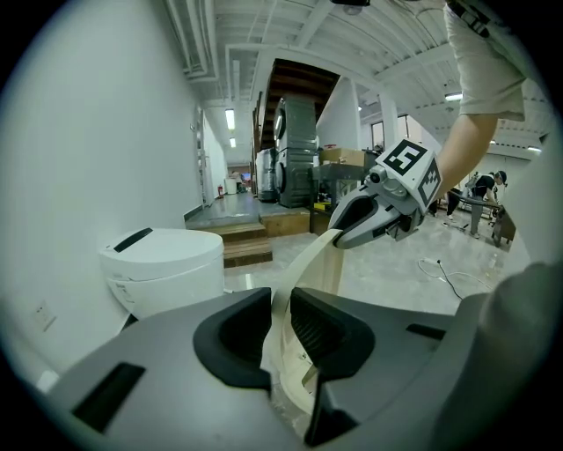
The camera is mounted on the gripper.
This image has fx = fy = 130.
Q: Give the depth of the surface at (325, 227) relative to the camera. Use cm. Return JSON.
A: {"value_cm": 175.5}
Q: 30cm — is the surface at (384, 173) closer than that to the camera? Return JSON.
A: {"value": true}
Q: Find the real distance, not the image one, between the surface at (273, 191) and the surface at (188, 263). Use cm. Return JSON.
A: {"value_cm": 239.0}
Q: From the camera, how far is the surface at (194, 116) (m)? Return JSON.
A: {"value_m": 1.788}
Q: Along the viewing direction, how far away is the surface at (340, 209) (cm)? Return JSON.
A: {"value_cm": 22.4}
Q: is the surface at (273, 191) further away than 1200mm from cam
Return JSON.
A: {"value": true}
